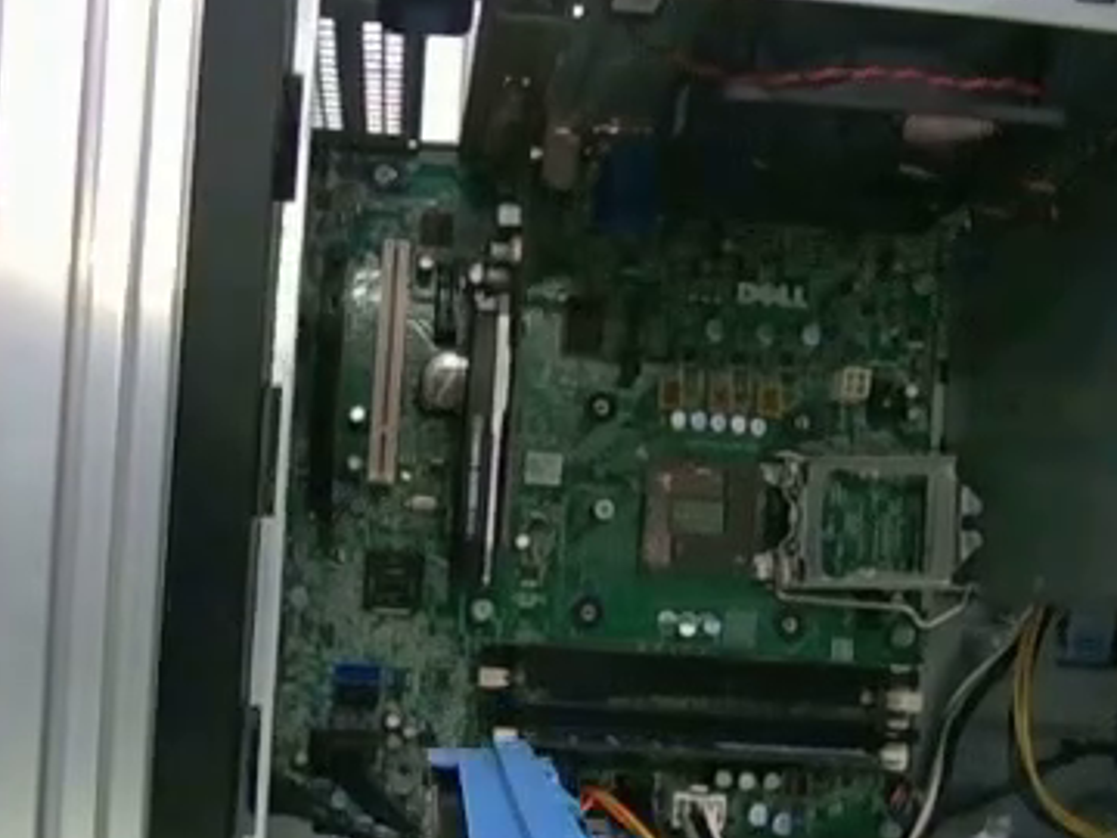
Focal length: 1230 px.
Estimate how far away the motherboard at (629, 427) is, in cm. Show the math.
Actual size ≈ 20.3 cm
Edges: (596, 779), (648, 229)
Size in pixels = √((648 - 596)² + (779 - 229)²) = 552 px
Distance from the camera = focal length × actual size / size in pixels = 1230 × 20.3 / 552 = 45.2 cm
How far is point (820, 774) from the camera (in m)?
0.46
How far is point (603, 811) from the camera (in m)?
0.42
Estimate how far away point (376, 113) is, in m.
0.42
